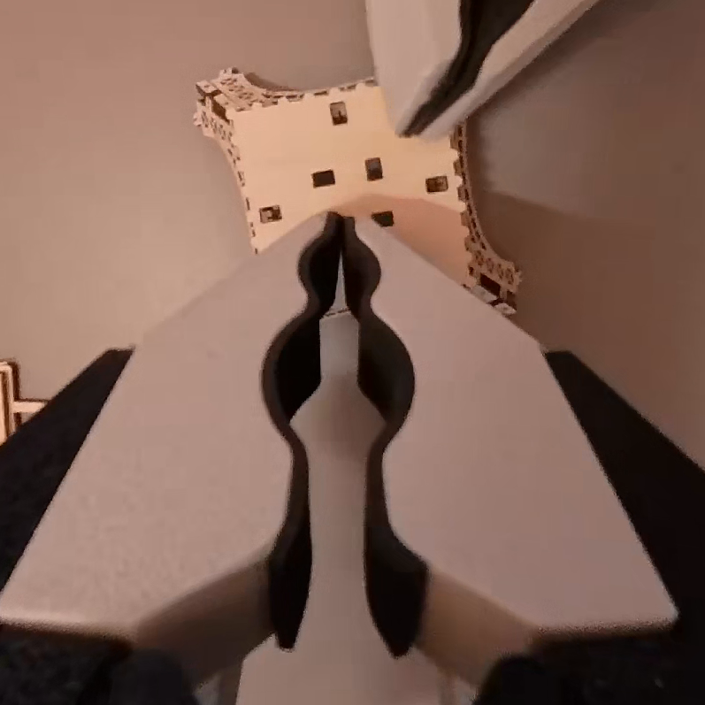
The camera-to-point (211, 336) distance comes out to 100 mm.
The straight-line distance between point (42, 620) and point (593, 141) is 160 mm.
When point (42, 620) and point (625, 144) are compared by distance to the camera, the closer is point (42, 620).
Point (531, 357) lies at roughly 97 mm from the camera.
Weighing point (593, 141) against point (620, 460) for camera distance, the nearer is point (620, 460).
